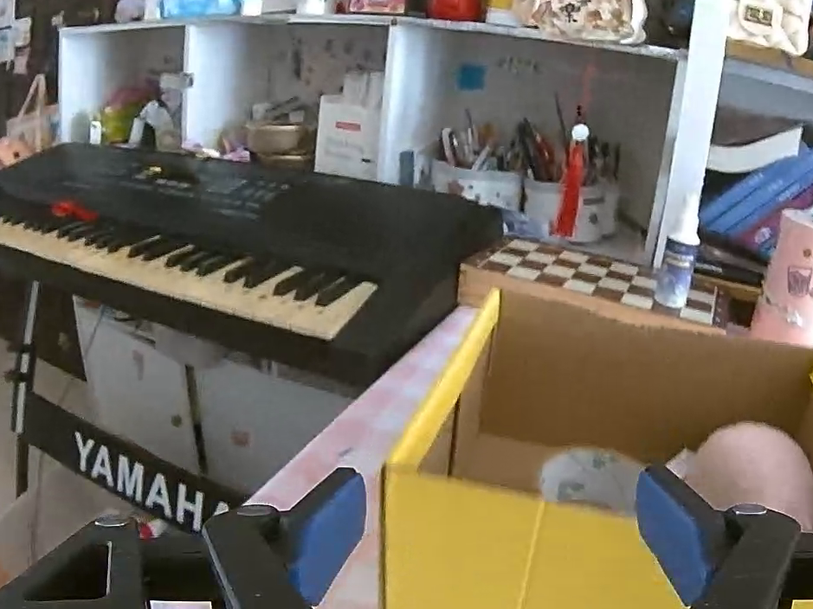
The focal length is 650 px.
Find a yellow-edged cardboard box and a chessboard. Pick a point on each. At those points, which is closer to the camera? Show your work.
Yellow-edged cardboard box: pixel (488, 567), depth ≈ 24.7 cm
Chessboard: pixel (589, 275), depth ≈ 67.9 cm
Depths: 24.7 < 67.9
Closer to the camera: yellow-edged cardboard box
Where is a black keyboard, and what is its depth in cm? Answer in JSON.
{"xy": [329, 275], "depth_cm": 65.9}
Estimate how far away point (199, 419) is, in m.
1.152
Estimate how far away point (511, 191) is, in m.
0.919
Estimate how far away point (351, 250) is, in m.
0.693
